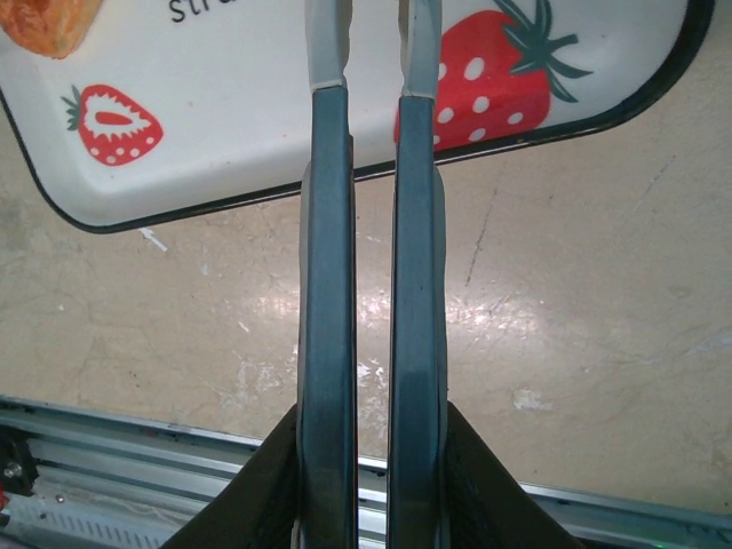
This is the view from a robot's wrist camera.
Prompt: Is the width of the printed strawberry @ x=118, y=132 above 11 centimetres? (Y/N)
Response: N

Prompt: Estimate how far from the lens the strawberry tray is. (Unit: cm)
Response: 25.1 centimetres

